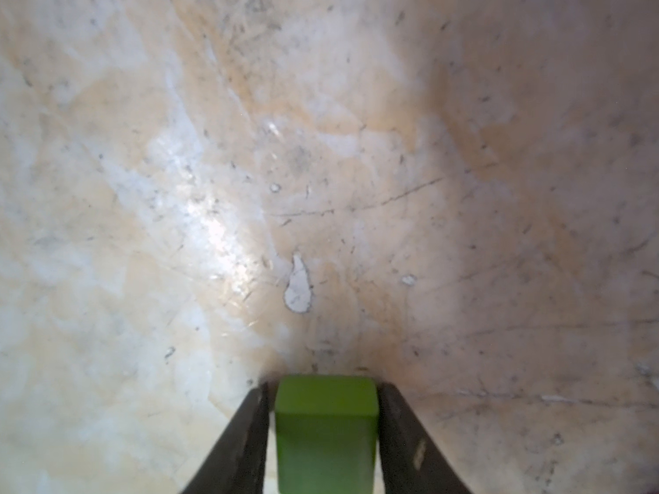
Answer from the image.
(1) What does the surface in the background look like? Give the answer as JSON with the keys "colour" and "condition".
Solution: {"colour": "mottled cream and tan", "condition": "scratched and worn"}
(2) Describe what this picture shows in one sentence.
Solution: A green block sits between two dark gripper fingers at the bottom of the view, above a worn, scratched surface in mottled cream and tan.
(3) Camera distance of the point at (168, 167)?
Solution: About 8.1cm.
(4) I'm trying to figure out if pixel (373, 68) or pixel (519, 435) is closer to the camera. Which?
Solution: Pixel (373, 68).
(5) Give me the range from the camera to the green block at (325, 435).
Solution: 8.5cm, roughly.
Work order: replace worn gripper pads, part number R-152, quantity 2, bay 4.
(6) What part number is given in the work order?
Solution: R-152
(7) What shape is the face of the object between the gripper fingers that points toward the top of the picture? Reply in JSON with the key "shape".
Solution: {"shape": "rectangular"}
